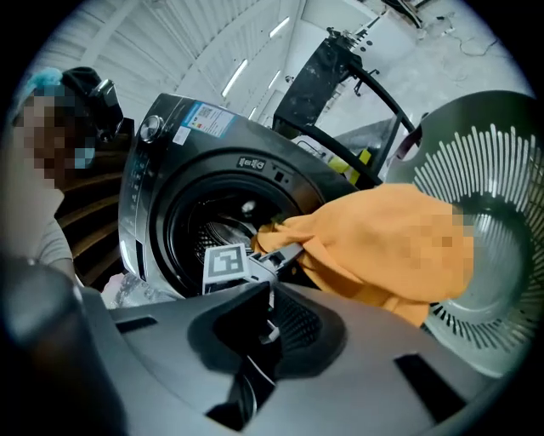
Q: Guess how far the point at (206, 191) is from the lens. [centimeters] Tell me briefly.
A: In this image, the depth of the point at (206, 191) is roughly 26 cm.
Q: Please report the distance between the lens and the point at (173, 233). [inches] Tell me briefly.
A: The point at (173, 233) sits 11 in from the camera.
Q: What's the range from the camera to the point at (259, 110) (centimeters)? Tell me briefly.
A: From where the picture was taken, the point at (259, 110) is about 384 cm away.
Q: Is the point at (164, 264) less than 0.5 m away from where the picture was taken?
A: Yes.
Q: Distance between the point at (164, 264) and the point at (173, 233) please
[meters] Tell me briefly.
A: Taking depth into account, the point at (164, 264) and the point at (173, 233) are 0.11 m apart.
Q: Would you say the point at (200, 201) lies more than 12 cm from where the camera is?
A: Yes.
